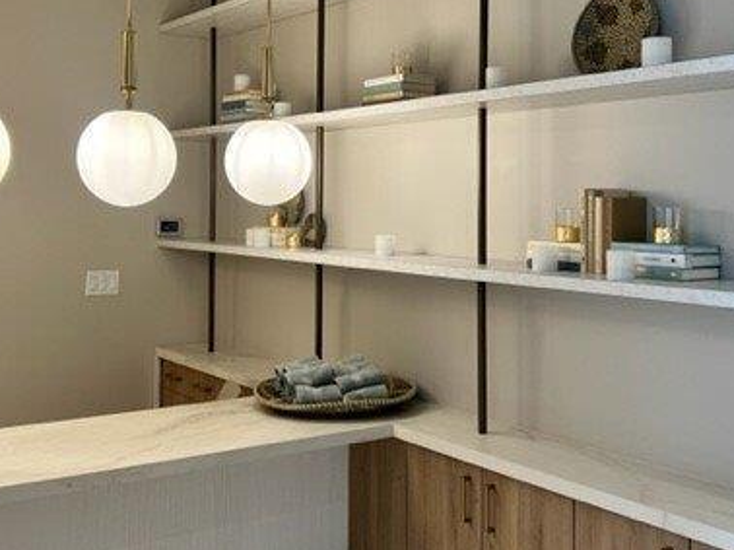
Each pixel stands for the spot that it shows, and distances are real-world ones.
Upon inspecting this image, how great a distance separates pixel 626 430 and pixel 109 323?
2523 millimetres

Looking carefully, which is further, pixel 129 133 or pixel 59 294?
pixel 59 294

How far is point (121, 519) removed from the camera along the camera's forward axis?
2653 millimetres

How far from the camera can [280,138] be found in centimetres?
221

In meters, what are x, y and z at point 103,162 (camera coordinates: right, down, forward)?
(-0.58, -0.25, 1.99)

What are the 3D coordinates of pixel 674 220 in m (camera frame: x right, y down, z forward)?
(0.79, -0.14, 2.37)

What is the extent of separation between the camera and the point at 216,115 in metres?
4.35

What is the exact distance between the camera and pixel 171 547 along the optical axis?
275cm

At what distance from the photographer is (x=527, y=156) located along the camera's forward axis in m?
2.84

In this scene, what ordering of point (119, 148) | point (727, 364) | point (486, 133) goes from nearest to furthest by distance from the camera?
point (119, 148) < point (727, 364) < point (486, 133)

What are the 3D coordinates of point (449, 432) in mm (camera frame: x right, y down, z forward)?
(249, 474, 2832)

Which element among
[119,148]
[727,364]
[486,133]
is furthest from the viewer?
[486,133]

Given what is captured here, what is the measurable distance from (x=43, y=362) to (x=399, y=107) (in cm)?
213

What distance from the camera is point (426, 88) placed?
3051 millimetres

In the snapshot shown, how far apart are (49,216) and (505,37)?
2.24 meters

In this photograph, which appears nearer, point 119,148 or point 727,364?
point 119,148

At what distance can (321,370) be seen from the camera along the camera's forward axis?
3.03 meters

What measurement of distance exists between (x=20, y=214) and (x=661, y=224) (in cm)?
276

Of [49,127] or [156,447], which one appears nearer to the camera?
[156,447]

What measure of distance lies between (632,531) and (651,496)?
0.09m

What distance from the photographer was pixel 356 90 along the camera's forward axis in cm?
351

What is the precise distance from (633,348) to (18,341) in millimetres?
2674

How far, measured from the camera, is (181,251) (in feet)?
14.6
